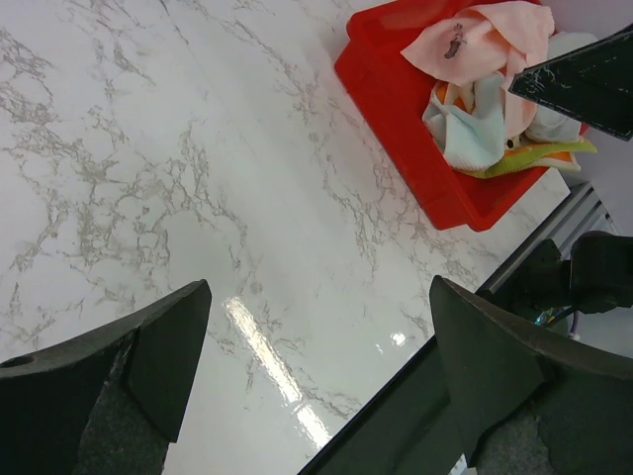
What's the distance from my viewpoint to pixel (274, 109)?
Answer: 44.7 cm
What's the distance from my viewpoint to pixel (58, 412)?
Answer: 6.5 cm
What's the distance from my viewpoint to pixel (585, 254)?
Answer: 46.4 cm
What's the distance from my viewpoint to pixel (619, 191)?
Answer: 70.6 cm
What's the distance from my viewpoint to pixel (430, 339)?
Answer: 47.4 cm
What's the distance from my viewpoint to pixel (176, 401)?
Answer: 11.5 cm
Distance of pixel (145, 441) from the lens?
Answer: 9.6 cm
